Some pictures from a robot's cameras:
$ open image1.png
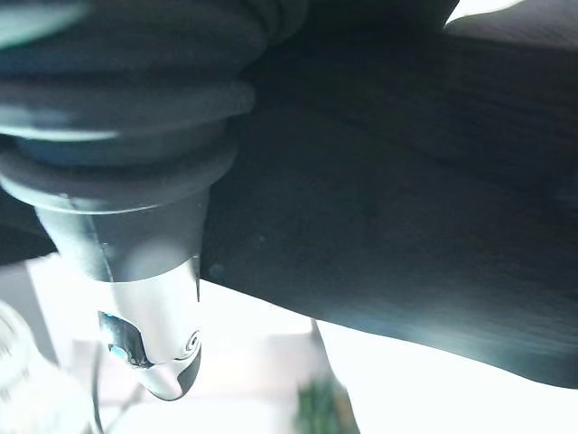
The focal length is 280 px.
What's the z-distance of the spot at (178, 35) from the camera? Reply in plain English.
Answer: The spot at (178, 35) sits about 0.063 meters away.
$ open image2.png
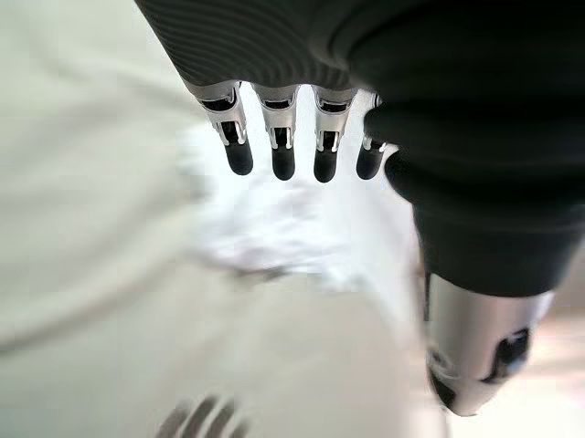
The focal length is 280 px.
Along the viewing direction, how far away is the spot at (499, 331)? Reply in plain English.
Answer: It's about 0.066 meters away.
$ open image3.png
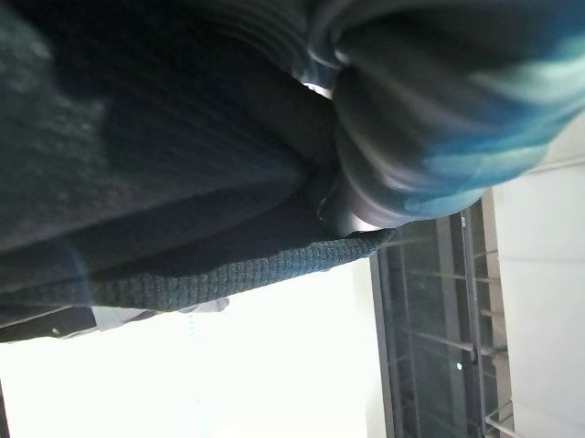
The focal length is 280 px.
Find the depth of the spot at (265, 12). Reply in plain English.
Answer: It's roughly 0.066 meters from the lens.
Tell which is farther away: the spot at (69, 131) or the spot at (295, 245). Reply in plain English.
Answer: The spot at (295, 245) is further.
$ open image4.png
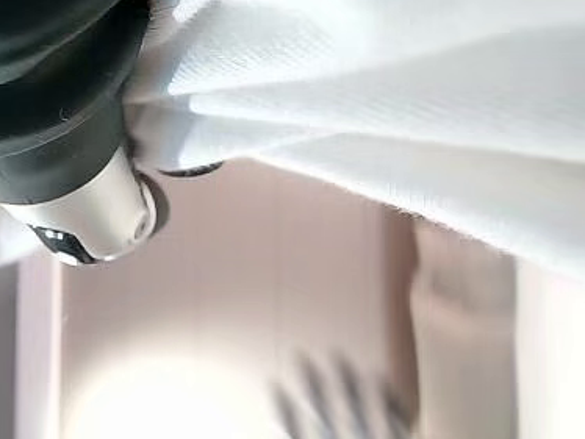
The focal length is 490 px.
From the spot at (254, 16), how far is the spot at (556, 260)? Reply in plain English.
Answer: Just about 0.055 meters.
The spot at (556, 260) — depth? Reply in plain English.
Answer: It's roughly 0.080 meters from the lens.
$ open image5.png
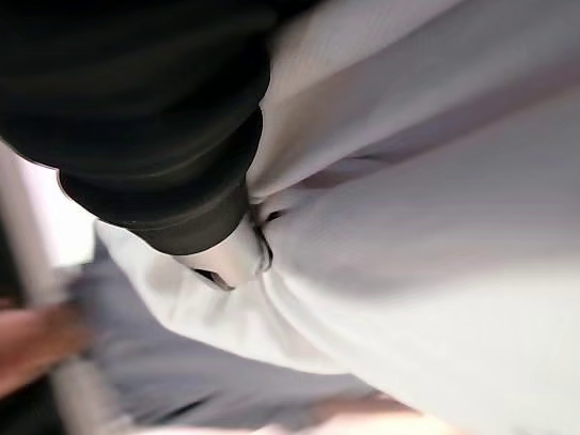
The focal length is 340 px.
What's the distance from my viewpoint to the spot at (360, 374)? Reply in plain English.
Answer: About 0.111 meters.
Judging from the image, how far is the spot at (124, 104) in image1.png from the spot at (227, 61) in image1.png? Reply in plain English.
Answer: The distance is about 0.029 meters.
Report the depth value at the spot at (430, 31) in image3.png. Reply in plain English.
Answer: The depth is 0.046 meters.
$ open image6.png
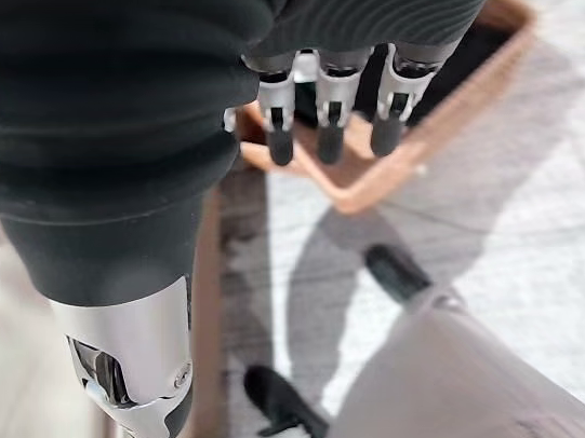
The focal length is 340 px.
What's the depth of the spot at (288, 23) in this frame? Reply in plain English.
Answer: It's about 0.085 meters away.
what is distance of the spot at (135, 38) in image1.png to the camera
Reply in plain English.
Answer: Looks like 0.067 meters.
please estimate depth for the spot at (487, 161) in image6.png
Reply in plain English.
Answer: Looks like 0.602 meters.
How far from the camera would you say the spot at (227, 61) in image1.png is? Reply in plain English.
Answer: It's roughly 0.066 meters from the lens.
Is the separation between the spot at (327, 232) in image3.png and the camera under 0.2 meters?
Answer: Yes
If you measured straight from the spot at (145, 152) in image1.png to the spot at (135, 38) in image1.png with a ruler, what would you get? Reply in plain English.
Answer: ~0.026 meters
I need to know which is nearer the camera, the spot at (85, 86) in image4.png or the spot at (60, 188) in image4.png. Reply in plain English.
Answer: The spot at (85, 86) in image4.png.
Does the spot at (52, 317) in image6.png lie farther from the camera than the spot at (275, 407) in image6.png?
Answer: No
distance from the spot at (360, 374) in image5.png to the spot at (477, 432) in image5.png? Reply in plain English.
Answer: It's about 0.043 meters.
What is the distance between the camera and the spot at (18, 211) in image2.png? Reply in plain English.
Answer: That's 0.224 meters.
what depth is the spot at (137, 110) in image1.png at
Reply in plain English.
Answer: Roughly 0.074 meters.
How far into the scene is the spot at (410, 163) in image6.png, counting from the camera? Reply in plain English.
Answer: About 0.532 meters.
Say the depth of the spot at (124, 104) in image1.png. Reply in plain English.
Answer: It's roughly 0.073 meters from the lens.
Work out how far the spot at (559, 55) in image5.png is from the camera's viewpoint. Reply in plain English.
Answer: Roughly 0.081 meters from the viewpoint.
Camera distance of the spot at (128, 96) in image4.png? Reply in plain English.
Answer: About 0.074 meters from the camera.
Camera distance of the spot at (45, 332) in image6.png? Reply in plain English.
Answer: 0.346 meters, roughly.
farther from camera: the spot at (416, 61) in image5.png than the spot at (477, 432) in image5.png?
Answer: No
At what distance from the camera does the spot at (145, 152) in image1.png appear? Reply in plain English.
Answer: Around 0.074 meters.
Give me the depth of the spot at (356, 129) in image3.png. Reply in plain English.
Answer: It's roughly 0.065 meters from the lens.
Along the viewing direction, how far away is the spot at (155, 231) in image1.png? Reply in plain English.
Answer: Roughly 0.081 meters.
